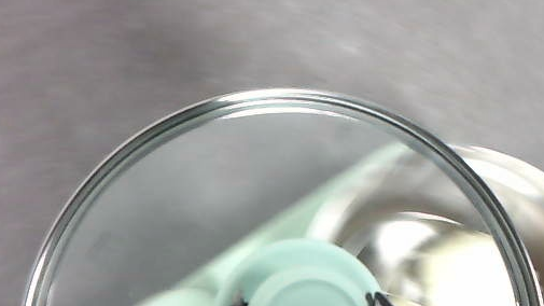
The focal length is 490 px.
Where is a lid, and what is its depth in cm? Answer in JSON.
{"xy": [215, 208], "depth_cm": 35.5}
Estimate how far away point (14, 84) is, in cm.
37.0
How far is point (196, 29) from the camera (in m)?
0.398
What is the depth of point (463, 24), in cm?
43.0
